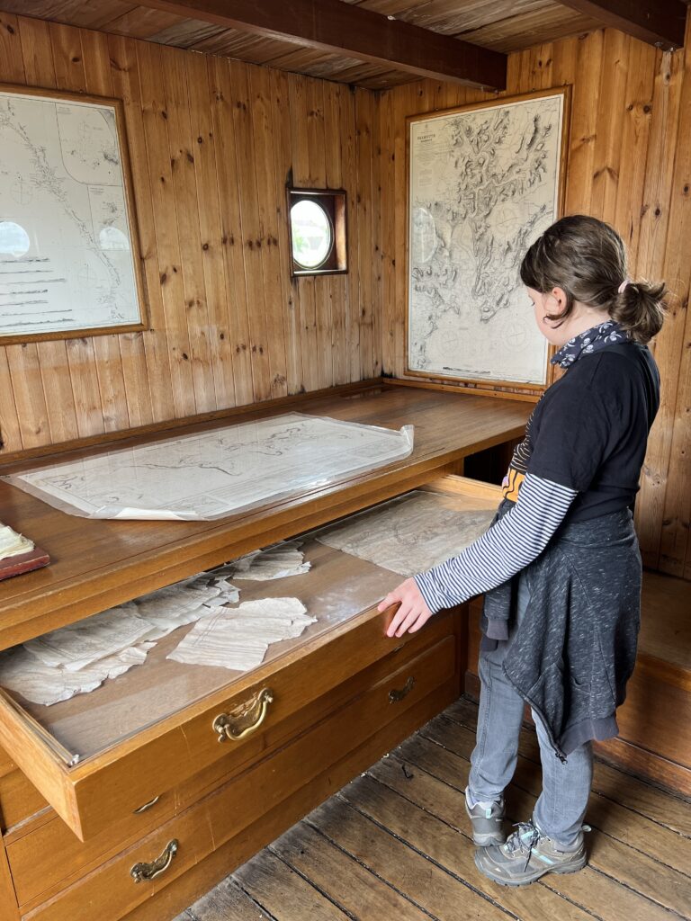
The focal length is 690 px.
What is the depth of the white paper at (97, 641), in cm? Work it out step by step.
Opposite edges: (39, 660), (145, 618)
Actual size ≈ 21.6 cm
Size in the image = √((145 - 39)² + (660 - 618)²) = 114 px
Distance from the camera = focal length × actual size / size in the image = 690 × 21.6 / 114 = 130.7 cm
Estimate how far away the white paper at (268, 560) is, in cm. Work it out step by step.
Opposite edges: (227, 573), (304, 556)
Actual size ≈ 18.5 cm
Size in the image = √((304 - 227)² + (573 - 556)²) = 79 px
Distance from the camera = focal length × actual size / size in the image = 690 × 18.5 / 79 = 161.6 cm
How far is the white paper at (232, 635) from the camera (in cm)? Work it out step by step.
Opposite edges: (167, 656), (316, 619)
Actual size ≈ 28.7 cm
Size in the image = √((316 - 167)² + (656 - 619)²) = 154 px
Distance from the camera = focal length × actual size / size in the image = 690 × 28.7 / 154 = 128.6 cm
